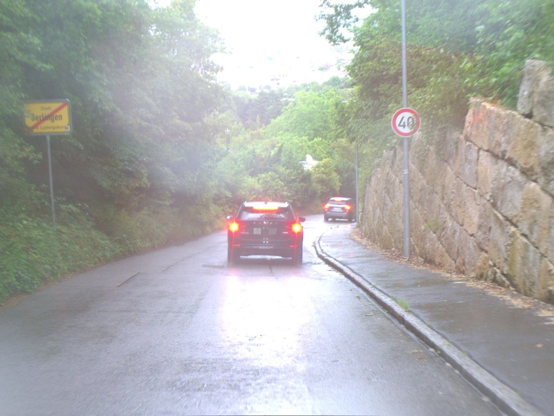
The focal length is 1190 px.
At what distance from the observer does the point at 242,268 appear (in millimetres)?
24156

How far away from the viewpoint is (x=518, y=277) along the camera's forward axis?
51.6 ft

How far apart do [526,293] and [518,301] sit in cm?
81

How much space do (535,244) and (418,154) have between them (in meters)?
13.6

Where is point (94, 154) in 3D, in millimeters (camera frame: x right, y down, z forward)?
(-4426, -1288, 28669)

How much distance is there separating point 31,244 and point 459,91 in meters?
8.18

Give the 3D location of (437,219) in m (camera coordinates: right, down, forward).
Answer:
(3.23, 0.22, 23.85)

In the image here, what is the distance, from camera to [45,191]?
22637 millimetres

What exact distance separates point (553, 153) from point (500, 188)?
363 centimetres

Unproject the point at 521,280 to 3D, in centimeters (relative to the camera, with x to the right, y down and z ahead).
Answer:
(323, 95, 1562)

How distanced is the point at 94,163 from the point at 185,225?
12874 millimetres

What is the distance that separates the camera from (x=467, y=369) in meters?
9.88

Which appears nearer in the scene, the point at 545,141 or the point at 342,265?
the point at 545,141

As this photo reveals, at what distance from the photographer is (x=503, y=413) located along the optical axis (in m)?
8.24

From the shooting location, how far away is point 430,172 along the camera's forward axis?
24800mm

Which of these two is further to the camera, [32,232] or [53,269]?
[53,269]

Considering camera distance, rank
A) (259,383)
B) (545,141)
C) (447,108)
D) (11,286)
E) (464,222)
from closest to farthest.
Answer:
(259,383) < (545,141) < (11,286) < (464,222) < (447,108)

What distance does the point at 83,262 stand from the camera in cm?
2238

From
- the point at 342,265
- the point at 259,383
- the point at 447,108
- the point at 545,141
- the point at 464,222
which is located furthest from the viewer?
the point at 342,265

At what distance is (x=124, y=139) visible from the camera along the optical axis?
2852 centimetres

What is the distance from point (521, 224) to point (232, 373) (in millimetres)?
7163

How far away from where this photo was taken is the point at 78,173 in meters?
28.5
